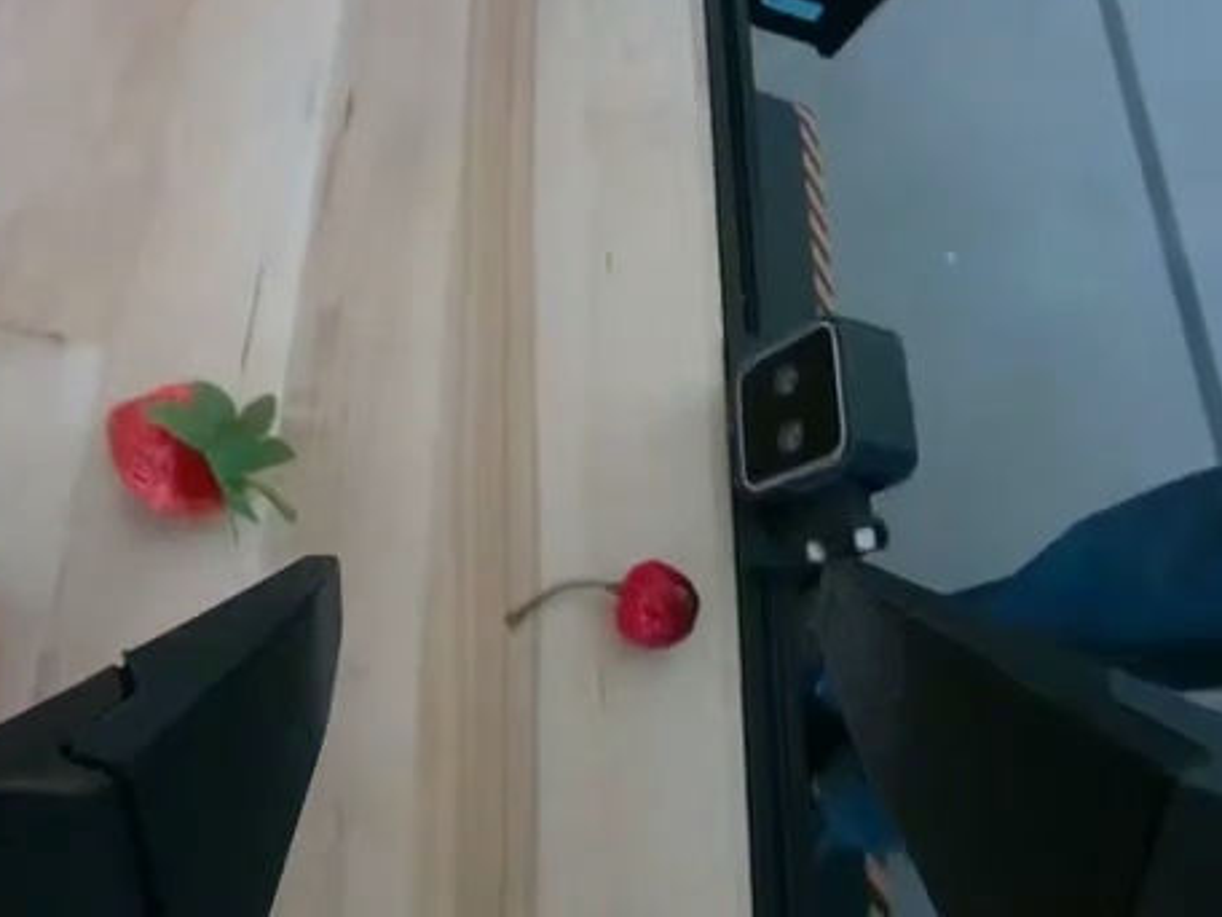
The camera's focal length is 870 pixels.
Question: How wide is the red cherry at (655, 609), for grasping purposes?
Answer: 2.4 cm

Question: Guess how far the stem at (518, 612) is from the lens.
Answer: 25.2 cm

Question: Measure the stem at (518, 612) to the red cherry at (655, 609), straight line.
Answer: 3.9 cm

